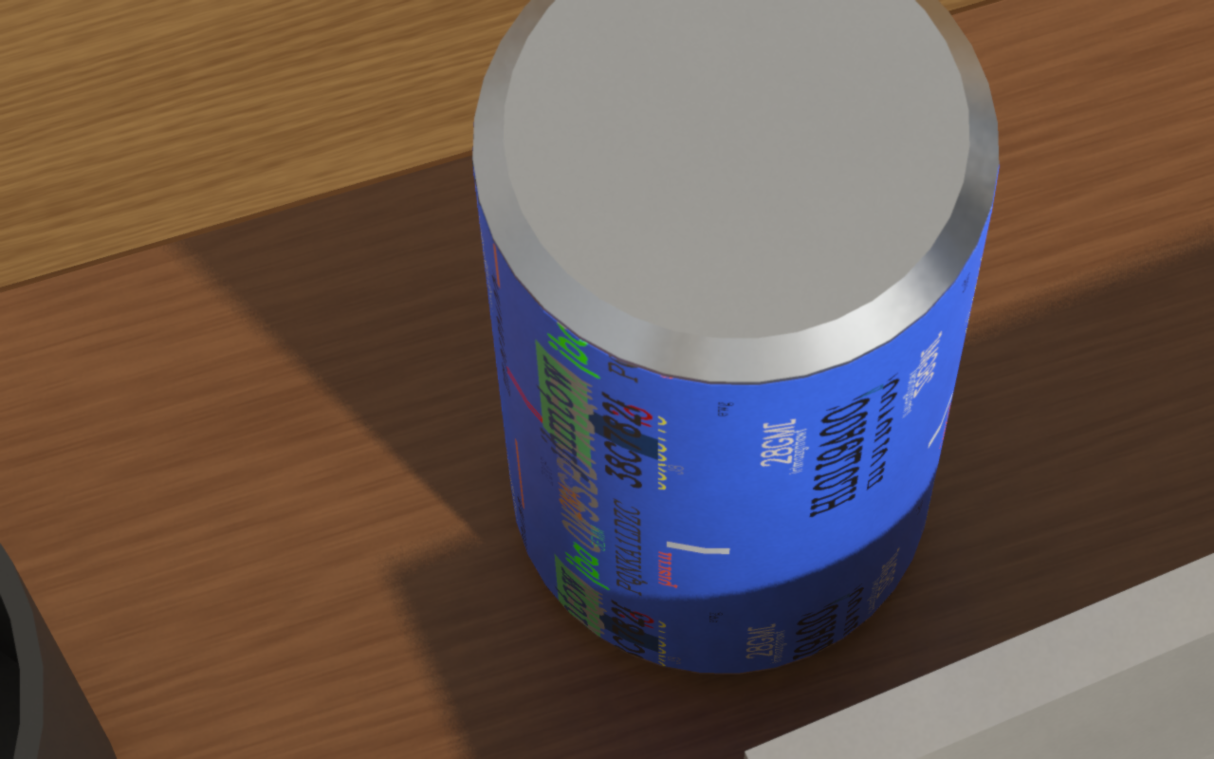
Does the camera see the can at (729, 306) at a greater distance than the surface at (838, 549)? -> No.
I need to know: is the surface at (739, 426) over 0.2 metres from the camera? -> Yes.
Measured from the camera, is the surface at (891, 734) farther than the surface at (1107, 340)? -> No.
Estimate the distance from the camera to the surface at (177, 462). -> About 0.514 metres.
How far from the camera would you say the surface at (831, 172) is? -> About 0.396 metres.
